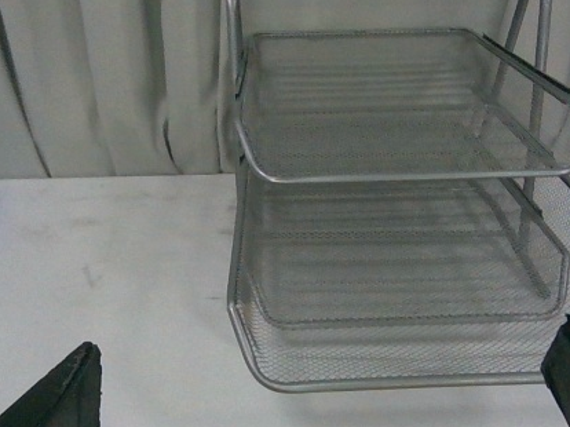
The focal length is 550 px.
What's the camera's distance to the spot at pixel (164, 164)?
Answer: Roughly 72.2 centimeters.
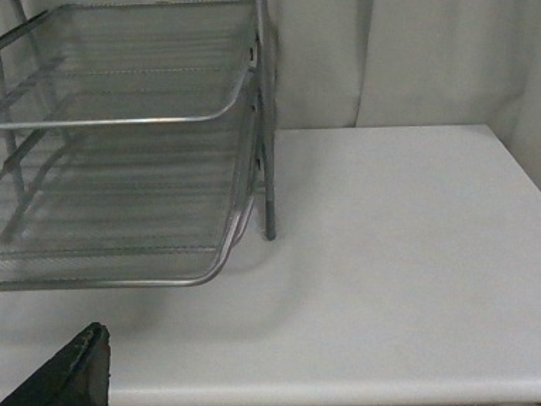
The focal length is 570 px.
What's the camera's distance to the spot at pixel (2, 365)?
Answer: Roughly 44.5 centimeters.
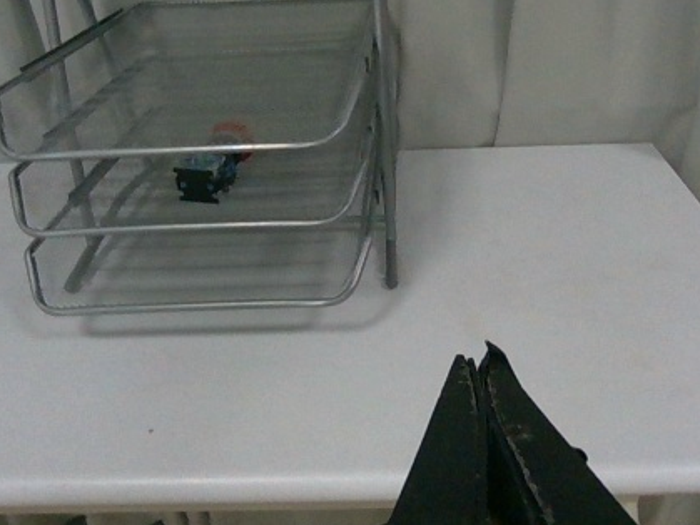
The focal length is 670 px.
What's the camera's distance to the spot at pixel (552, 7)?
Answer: Roughly 64.7 centimeters.
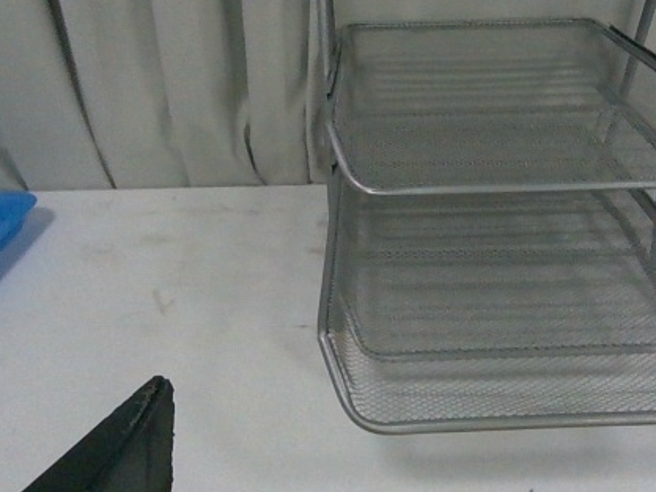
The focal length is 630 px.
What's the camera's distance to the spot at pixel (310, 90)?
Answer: Roughly 65.3 centimeters.
